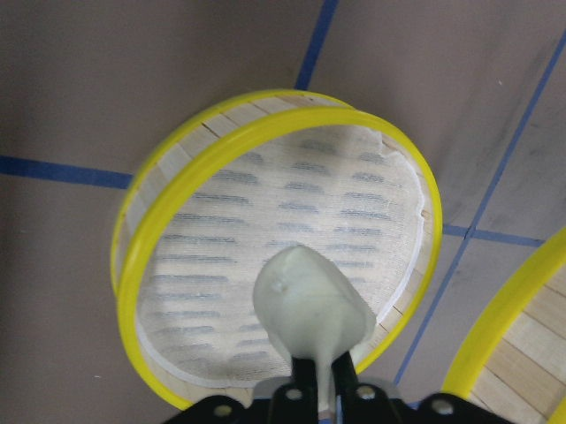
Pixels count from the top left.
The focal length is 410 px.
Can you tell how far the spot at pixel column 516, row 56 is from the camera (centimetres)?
That's 34.6 centimetres.

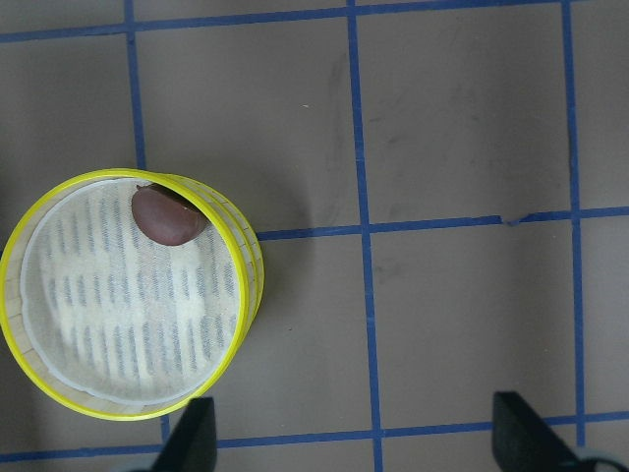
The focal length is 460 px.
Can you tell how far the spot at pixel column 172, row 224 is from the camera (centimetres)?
That's 41.6 centimetres.

